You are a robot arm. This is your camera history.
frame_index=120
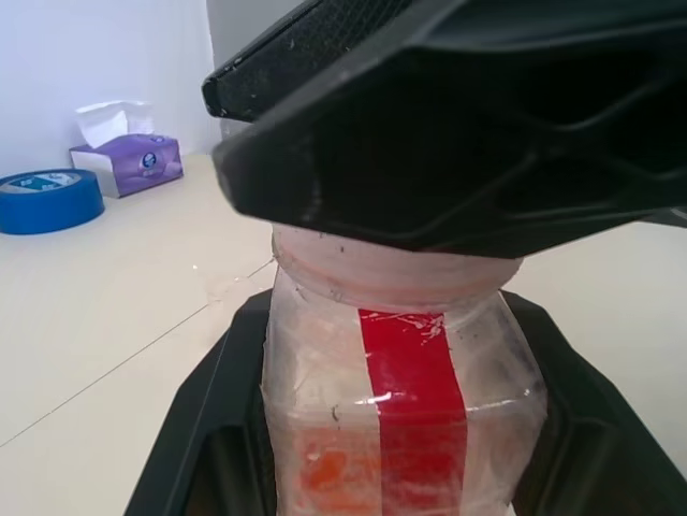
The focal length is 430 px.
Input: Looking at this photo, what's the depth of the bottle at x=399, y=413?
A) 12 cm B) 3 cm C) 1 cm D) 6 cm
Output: D
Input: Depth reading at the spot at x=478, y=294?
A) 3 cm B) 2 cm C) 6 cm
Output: C
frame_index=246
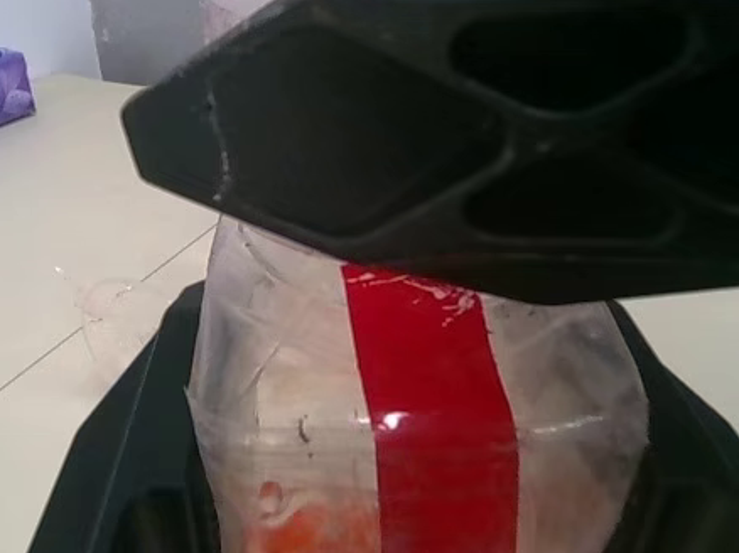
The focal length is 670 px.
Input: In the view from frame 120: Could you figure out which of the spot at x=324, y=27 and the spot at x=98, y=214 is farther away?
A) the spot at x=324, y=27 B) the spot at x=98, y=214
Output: B
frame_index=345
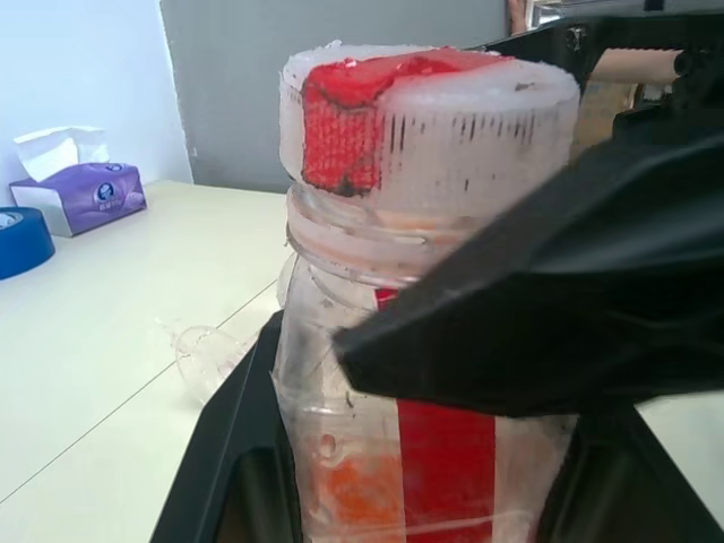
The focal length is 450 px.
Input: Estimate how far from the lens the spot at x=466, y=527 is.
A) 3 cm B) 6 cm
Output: B
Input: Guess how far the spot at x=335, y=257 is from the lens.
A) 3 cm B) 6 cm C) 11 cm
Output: B
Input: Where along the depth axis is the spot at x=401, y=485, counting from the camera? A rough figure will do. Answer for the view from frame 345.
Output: 6 cm
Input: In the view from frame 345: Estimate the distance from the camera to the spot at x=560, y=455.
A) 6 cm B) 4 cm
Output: A
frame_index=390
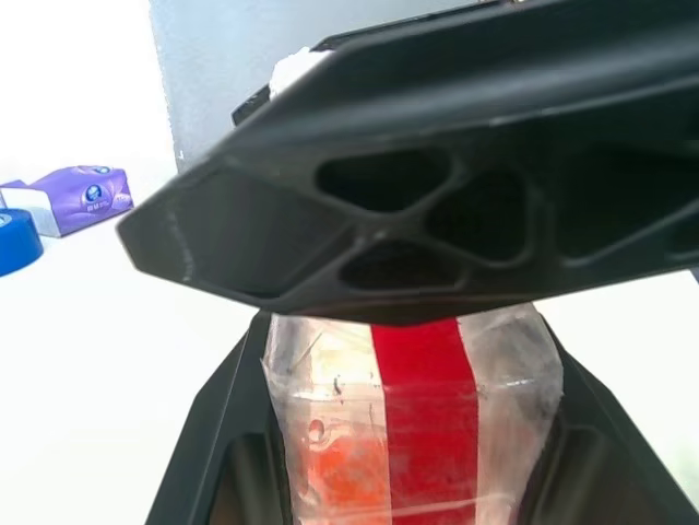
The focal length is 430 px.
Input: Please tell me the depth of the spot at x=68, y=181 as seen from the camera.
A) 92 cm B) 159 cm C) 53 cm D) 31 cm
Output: C
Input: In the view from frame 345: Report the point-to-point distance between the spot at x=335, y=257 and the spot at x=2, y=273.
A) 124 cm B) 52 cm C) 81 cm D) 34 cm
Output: B
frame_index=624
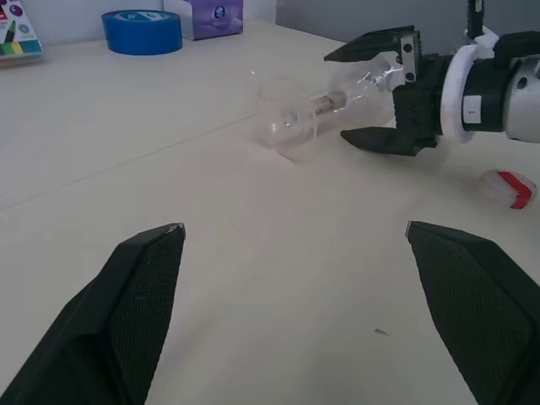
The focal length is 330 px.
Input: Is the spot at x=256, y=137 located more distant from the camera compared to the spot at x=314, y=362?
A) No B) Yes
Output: B
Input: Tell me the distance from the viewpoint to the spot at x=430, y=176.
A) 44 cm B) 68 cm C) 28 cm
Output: C
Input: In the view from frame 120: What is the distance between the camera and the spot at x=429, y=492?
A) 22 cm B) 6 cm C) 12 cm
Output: B
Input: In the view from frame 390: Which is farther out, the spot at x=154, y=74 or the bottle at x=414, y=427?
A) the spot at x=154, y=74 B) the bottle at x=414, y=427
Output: A
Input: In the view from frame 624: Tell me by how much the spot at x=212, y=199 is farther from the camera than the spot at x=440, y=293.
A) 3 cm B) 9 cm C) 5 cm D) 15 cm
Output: D
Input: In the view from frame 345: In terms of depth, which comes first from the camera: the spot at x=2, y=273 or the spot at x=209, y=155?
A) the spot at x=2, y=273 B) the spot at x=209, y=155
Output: A
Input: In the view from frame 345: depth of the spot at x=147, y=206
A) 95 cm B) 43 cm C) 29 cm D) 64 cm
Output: D
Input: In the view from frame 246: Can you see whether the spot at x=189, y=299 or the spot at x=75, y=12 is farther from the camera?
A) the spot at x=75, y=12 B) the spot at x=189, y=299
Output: A
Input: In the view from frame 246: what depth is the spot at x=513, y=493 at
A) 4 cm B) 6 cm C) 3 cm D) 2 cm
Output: B
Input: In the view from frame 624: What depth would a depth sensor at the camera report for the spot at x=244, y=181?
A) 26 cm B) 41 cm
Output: A
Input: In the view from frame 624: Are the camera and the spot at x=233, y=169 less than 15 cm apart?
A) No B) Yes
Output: A
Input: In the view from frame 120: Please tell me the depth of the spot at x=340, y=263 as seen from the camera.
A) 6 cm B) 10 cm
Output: A
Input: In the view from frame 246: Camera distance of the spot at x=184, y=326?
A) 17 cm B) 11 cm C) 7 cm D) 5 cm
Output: C
